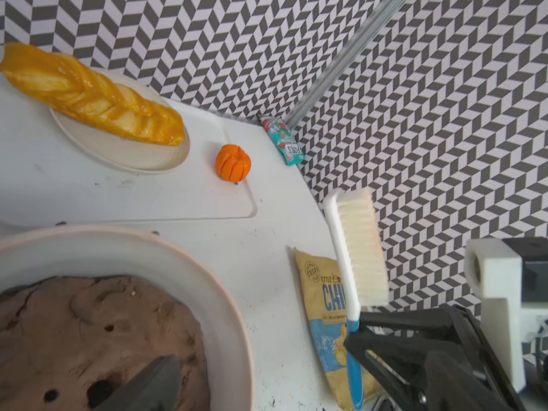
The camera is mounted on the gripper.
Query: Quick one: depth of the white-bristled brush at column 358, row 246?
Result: About 20.0 cm
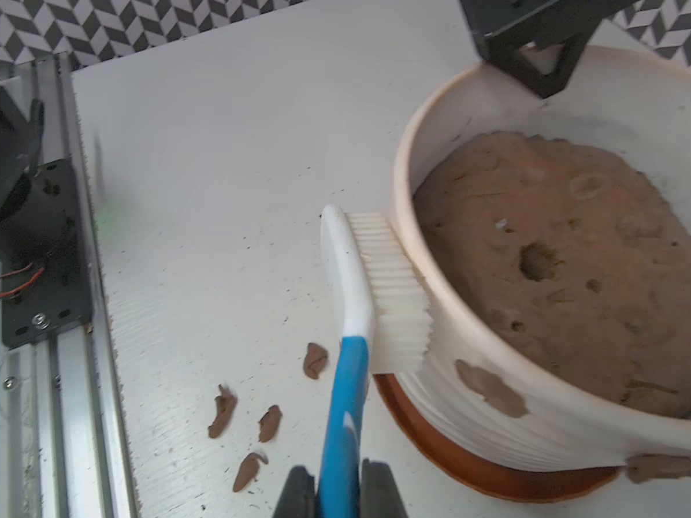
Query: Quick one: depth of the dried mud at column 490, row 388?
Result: About 15.5 cm
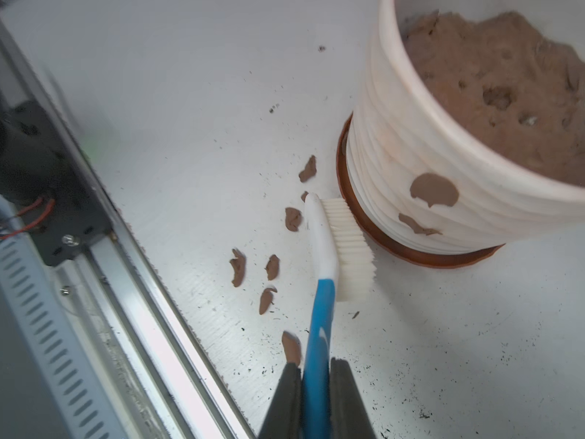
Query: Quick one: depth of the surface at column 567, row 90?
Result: About 17.6 cm
